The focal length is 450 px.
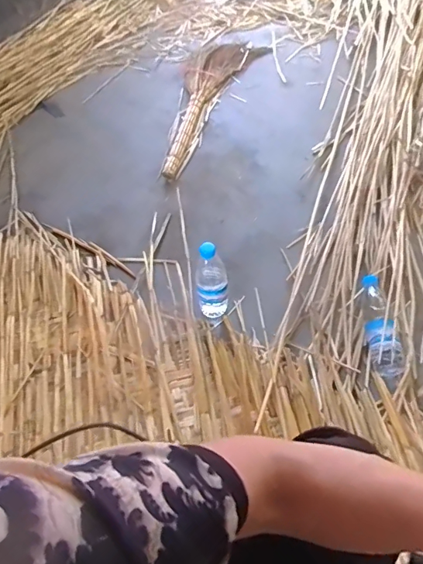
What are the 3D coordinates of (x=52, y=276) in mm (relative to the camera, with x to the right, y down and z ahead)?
(-396, -14, 1109)

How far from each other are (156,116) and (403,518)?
142.2 cm

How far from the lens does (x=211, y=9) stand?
201.8 cm

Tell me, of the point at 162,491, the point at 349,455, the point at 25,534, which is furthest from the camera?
the point at 349,455

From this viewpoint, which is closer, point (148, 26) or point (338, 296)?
point (338, 296)

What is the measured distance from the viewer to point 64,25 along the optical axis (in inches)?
76.33

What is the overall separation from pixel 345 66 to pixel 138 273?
1.176 meters

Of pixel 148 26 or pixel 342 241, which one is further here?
pixel 148 26

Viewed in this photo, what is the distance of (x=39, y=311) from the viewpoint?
105.0cm

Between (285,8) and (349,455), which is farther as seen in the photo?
(285,8)

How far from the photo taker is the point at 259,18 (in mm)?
1940

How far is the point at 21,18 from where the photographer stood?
190.5 centimetres

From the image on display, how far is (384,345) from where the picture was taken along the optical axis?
2.939 feet

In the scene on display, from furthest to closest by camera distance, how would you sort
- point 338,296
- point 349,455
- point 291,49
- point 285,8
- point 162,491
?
point 285,8
point 291,49
point 338,296
point 349,455
point 162,491

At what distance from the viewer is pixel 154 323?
1024mm

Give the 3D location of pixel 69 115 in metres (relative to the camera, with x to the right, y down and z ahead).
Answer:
(-0.491, -0.574, 1.539)

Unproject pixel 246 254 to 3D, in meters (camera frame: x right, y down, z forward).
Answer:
(0.091, -0.071, 1.151)

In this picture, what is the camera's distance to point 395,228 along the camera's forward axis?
112.5 cm

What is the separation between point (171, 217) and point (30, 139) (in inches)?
23.82

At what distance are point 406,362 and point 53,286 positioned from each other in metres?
0.814

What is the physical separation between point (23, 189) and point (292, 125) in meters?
0.896

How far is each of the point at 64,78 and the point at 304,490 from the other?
1838 millimetres

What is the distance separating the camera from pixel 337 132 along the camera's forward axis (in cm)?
143.9
